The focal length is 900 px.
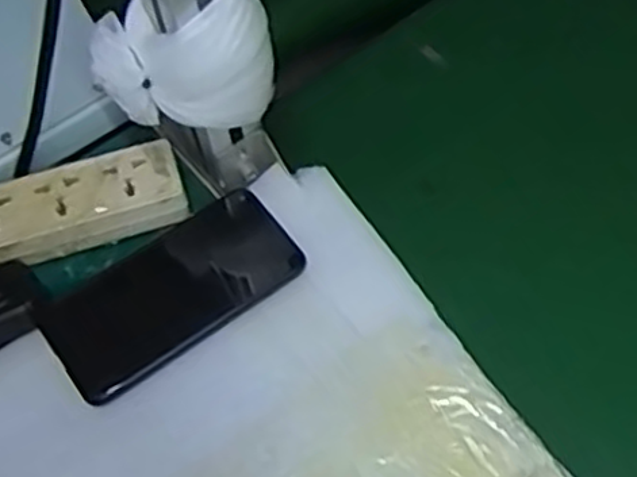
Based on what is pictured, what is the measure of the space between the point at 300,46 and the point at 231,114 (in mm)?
242

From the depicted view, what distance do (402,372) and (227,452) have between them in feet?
0.365

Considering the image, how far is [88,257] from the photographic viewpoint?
609 millimetres

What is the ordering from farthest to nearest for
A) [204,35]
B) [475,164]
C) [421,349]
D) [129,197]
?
1. [475,164]
2. [129,197]
3. [421,349]
4. [204,35]

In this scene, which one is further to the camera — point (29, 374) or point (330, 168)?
point (330, 168)

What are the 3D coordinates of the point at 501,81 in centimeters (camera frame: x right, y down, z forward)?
(14.2, -12.2, 70.0)

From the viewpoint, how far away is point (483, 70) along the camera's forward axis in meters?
0.696

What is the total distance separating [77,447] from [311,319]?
0.512 ft

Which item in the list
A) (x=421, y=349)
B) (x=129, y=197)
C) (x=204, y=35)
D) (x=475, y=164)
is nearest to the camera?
(x=204, y=35)

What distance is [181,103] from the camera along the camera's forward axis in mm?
521

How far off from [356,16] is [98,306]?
0.316 metres

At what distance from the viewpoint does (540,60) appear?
70.0 centimetres

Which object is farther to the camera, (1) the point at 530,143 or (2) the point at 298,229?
(1) the point at 530,143

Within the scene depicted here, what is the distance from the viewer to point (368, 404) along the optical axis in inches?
20.61

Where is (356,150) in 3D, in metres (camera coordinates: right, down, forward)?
(0.027, -0.062, 0.632)

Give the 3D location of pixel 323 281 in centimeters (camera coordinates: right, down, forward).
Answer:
(0.3, 2.7, 56.4)

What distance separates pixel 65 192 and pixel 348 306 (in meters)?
0.205

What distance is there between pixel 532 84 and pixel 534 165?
64mm

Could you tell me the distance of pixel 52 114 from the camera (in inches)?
24.32

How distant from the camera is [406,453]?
506 mm

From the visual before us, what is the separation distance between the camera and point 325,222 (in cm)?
58.6

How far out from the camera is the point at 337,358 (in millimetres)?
539

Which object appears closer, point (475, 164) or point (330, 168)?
point (330, 168)
